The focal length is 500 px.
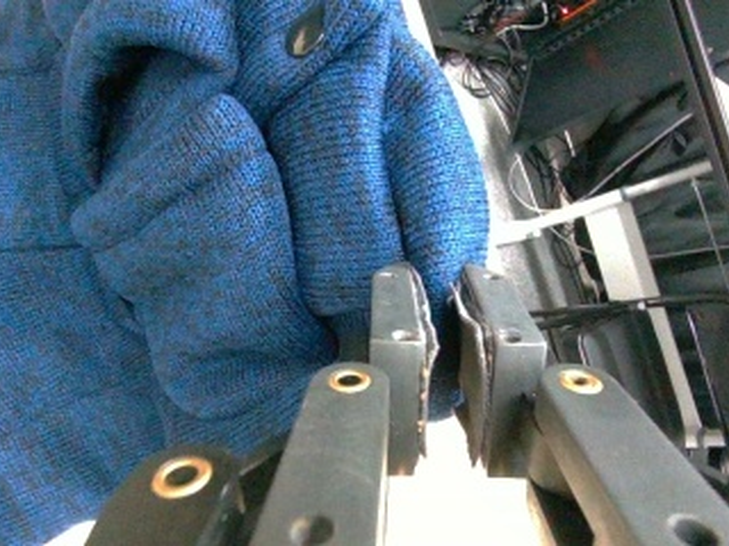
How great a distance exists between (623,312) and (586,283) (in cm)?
97.1

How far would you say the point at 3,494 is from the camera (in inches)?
6.74

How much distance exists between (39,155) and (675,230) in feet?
6.162

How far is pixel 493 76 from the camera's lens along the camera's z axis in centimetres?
184.5

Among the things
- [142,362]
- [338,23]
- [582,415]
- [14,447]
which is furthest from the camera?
[142,362]

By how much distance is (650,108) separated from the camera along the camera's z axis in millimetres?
1619

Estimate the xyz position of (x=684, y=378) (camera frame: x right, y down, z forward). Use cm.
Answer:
(90.6, 30.0, 134.7)

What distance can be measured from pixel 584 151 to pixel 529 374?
2.040 metres

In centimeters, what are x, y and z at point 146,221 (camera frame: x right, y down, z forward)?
(-5.1, -1.2, 11.9)

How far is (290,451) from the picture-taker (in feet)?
0.188

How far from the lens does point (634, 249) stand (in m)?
1.442

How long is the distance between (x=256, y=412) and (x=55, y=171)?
5.61 inches

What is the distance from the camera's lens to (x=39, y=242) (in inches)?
7.67

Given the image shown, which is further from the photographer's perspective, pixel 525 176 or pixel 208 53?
pixel 525 176

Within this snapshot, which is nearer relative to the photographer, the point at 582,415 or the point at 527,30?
the point at 582,415

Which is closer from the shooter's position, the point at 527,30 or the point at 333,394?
the point at 333,394

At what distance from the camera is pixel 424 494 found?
0.314m

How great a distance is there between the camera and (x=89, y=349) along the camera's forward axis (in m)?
0.197

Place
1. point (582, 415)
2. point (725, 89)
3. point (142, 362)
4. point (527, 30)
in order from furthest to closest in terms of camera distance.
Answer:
point (527, 30), point (725, 89), point (142, 362), point (582, 415)

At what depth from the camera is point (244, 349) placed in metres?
0.119

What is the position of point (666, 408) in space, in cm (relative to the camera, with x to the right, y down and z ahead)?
(72.6, 32.7, 114.7)

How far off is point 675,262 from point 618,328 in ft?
2.368

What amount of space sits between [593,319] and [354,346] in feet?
3.416
